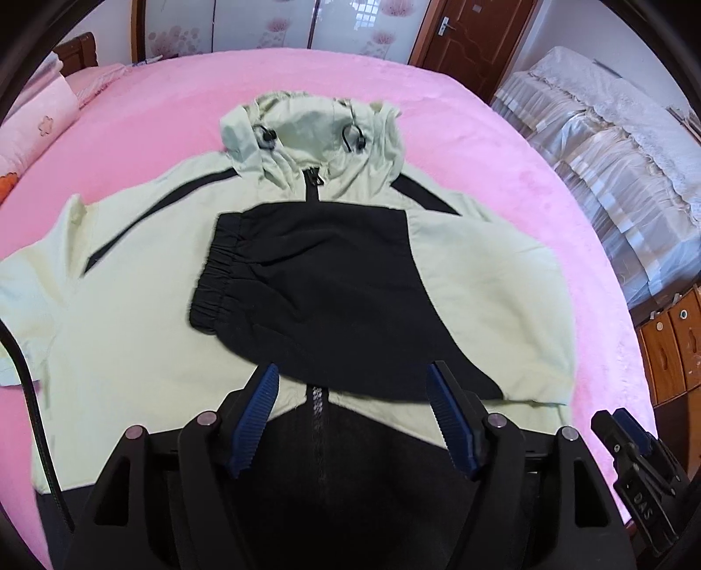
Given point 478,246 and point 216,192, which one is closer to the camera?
point 216,192

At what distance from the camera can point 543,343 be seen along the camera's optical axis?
22.1cm

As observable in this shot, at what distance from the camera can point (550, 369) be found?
0.684 feet

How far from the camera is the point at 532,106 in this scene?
36.87 inches

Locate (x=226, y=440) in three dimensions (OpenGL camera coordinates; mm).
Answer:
(-36, -42, -65)

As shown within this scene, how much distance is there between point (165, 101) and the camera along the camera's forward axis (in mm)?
388

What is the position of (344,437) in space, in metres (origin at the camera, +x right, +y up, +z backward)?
(-0.003, -0.090, -0.157)

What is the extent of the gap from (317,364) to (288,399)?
3.1 centimetres

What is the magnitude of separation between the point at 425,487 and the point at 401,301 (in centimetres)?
14.6

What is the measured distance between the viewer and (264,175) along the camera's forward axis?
269 millimetres

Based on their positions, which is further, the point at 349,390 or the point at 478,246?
the point at 478,246

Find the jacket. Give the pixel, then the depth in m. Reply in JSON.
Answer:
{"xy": [131, 307], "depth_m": 0.163}

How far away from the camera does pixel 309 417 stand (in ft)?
0.524

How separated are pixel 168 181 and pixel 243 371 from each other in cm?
23.6

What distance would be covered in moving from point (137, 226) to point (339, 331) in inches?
8.67

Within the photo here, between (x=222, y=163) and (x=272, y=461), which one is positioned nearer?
(x=272, y=461)

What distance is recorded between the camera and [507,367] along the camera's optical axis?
207 mm

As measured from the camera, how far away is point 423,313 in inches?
8.61
